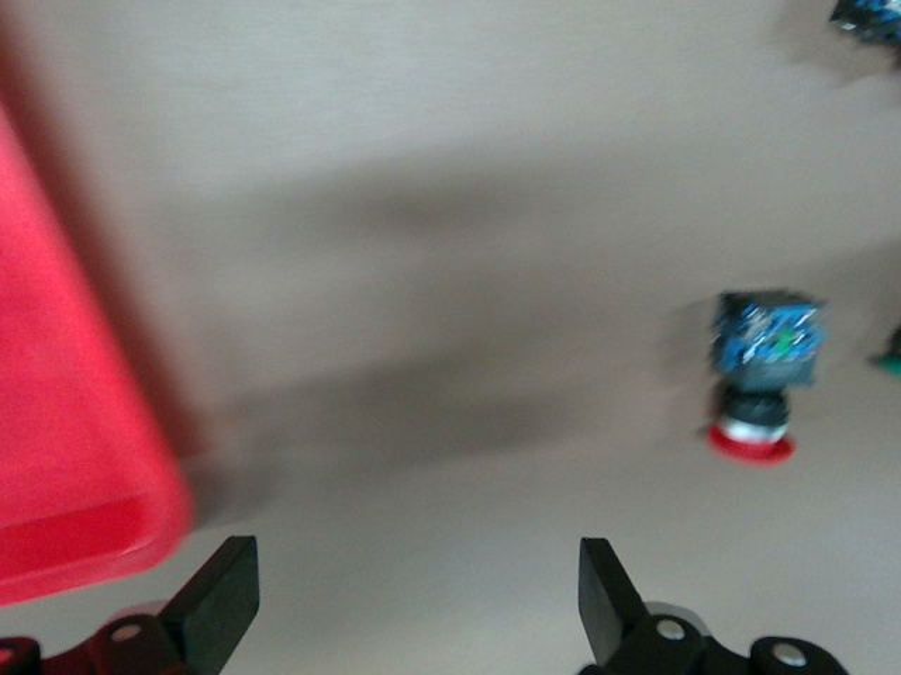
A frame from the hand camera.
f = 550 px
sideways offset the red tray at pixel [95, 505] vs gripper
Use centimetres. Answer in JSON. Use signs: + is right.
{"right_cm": -16.2}
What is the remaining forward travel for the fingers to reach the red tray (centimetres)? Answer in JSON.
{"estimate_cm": 9.2}
